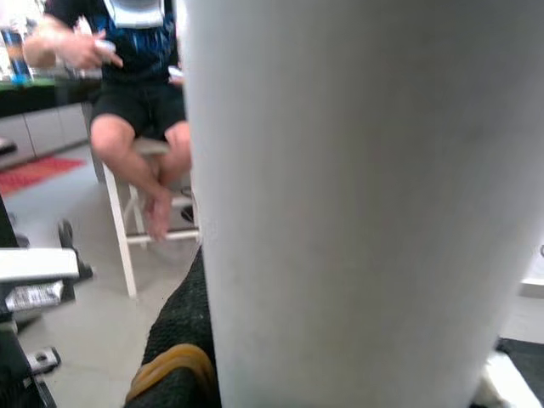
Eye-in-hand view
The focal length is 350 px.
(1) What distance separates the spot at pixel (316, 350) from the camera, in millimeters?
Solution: 61 millimeters
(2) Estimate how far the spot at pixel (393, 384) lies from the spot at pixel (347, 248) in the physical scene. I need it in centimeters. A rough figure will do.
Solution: 3 centimeters
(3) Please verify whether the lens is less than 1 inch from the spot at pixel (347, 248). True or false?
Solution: False
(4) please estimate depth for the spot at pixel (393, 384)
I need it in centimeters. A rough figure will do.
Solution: 6 centimeters
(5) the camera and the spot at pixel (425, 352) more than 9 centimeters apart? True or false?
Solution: False
